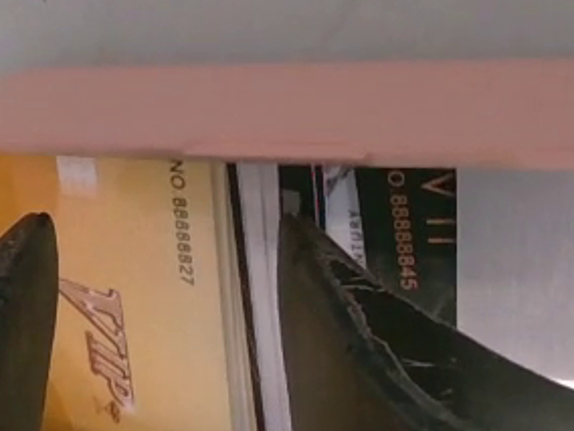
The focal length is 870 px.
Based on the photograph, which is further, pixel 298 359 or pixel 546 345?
pixel 546 345

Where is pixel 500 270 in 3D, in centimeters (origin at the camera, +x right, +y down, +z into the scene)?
(3.4, 0.8, 14.8)

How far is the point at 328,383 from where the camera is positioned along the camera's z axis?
0.098m

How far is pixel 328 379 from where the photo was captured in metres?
0.098

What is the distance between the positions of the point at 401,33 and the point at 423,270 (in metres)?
0.040

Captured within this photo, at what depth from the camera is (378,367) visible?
8.5 centimetres

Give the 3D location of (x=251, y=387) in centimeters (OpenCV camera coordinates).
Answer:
(-0.7, 3.2, 17.0)

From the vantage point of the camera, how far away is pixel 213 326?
161 millimetres

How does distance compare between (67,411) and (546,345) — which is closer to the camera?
(546,345)

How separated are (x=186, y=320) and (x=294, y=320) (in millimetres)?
44

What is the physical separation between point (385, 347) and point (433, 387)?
0.038ft

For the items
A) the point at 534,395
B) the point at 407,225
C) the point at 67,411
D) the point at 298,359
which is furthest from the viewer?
the point at 67,411

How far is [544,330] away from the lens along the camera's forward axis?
0.151 m

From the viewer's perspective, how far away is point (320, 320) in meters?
0.102

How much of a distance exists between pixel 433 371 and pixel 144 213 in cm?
8.2

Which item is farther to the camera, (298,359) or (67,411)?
(67,411)

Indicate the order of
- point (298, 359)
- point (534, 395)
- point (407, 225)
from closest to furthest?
point (534, 395)
point (298, 359)
point (407, 225)

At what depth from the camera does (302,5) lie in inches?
5.84

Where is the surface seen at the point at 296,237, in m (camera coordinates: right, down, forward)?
(0.001, 0.003, 0.131)

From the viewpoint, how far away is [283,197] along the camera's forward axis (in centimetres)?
14.9

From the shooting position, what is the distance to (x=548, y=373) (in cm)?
15.4

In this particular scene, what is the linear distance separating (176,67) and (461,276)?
0.062m
